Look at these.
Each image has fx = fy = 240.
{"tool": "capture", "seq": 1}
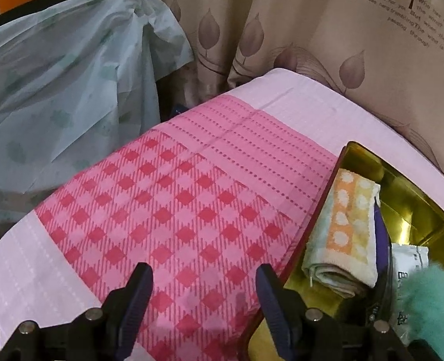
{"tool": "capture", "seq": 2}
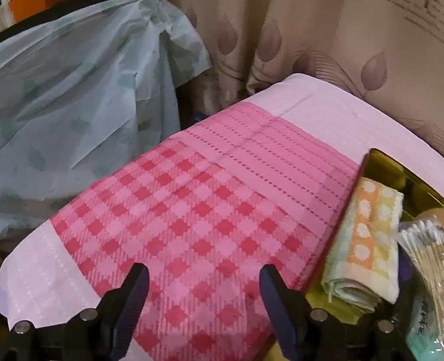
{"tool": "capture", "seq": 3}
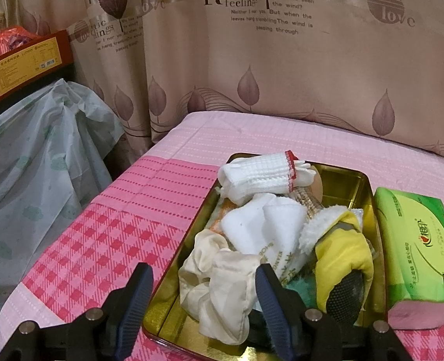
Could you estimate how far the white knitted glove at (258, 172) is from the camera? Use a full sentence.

The distance between the lens and the white knitted glove at (258, 172) is 215mm.

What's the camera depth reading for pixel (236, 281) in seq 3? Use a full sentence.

As far as I can tell, pixel (236, 281) in seq 3 is 141mm from the camera.

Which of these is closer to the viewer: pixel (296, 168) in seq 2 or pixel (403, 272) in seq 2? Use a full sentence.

When pixel (296, 168) in seq 2 and pixel (403, 272) in seq 2 are compared by distance to the camera, the closer is pixel (403, 272) in seq 2.

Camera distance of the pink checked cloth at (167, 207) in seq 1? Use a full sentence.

In camera coordinates, the pink checked cloth at (167, 207) in seq 1 has a depth of 202mm.

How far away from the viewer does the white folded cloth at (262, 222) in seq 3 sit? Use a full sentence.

In camera coordinates, the white folded cloth at (262, 222) in seq 3 has a depth of 192mm.

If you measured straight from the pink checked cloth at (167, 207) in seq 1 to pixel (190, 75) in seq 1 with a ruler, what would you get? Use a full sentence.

The pink checked cloth at (167, 207) in seq 1 and pixel (190, 75) in seq 1 are 597mm apart.

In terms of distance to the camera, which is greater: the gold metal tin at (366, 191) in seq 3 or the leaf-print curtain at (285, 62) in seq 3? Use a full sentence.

Of the gold metal tin at (366, 191) in seq 3 and the leaf-print curtain at (285, 62) in seq 3, the camera is farther from the leaf-print curtain.

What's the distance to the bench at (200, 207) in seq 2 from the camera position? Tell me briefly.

The depth of the bench at (200, 207) in seq 2 is 207mm.

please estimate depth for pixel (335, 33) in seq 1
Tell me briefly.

Measured from the camera, pixel (335, 33) in seq 1 is 366mm away.

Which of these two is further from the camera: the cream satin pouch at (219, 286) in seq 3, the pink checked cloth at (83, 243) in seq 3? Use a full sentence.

Looking at the cream satin pouch at (219, 286) in seq 3 and the pink checked cloth at (83, 243) in seq 3, the one further back is the pink checked cloth.

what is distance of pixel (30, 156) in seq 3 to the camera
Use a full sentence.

In camera coordinates, pixel (30, 156) in seq 3 has a depth of 522mm.

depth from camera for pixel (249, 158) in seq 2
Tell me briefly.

The depth of pixel (249, 158) in seq 2 is 253mm.

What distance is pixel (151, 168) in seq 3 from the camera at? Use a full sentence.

The camera sees pixel (151, 168) in seq 3 at a depth of 384mm.

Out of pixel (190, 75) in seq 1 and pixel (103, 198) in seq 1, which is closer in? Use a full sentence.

Looking at pixel (190, 75) in seq 1 and pixel (103, 198) in seq 1, the camera sits closer to pixel (103, 198) in seq 1.

